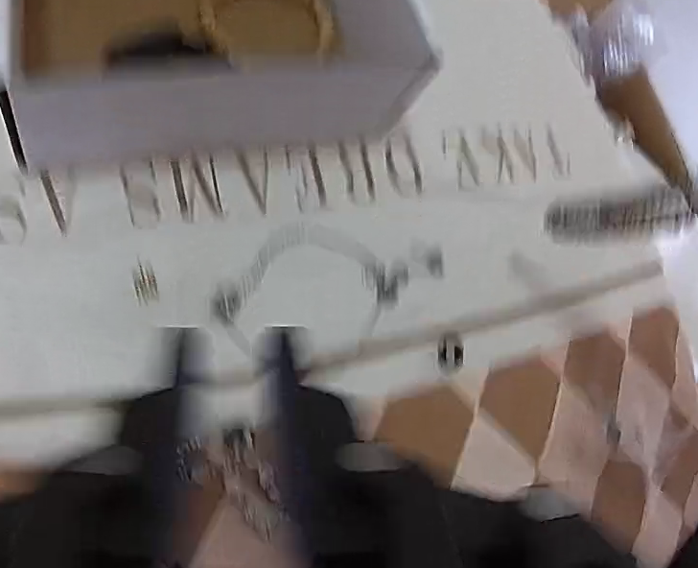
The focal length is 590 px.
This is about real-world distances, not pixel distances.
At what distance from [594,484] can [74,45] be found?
0.36 metres

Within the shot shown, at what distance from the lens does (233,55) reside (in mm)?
278

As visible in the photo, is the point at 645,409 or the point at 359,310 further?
the point at 645,409

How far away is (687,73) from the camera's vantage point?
2.556 feet

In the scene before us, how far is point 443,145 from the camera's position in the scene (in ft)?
1.04

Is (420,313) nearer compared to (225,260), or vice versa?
(225,260)

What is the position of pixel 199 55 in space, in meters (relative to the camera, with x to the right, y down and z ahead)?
(-0.068, -0.107, 0.254)

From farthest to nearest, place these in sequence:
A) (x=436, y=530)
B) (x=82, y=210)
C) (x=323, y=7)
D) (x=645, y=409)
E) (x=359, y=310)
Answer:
(x=645, y=409) > (x=323, y=7) > (x=359, y=310) > (x=82, y=210) > (x=436, y=530)

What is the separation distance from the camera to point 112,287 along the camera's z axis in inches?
9.14

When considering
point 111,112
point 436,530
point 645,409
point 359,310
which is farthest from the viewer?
point 645,409

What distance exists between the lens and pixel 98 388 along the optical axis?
0.22m

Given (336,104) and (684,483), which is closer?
(336,104)

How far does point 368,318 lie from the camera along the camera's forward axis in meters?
0.27

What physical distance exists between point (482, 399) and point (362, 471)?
213 millimetres

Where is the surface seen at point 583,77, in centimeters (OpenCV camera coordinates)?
(17.7, -14.0, 38.8)

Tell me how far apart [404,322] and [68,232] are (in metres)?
0.16

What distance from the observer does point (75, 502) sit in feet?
0.22

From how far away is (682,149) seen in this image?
0.83 metres

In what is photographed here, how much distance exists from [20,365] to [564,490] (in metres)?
0.27

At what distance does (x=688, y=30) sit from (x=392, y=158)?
29.71 inches

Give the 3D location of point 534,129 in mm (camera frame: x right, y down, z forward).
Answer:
(119, -91, 349)

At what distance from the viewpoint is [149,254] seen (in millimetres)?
241

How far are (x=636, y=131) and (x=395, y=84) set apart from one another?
777 millimetres
